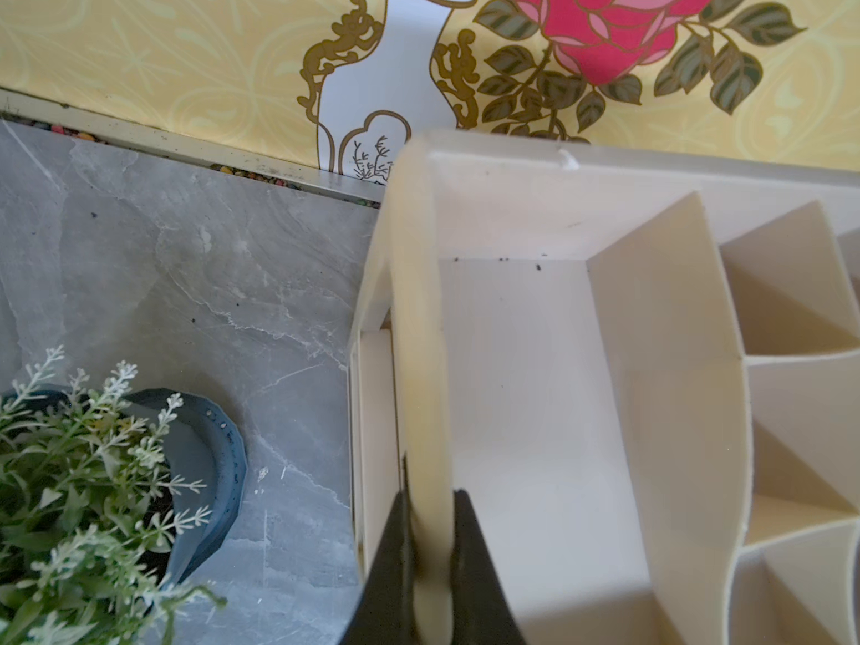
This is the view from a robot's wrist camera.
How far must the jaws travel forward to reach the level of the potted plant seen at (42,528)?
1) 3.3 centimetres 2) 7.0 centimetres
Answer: 1) 3.3 centimetres
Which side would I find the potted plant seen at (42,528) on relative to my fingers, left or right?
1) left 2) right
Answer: 1) left
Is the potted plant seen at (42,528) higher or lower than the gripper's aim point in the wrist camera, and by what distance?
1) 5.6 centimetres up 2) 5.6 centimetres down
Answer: 2) 5.6 centimetres down
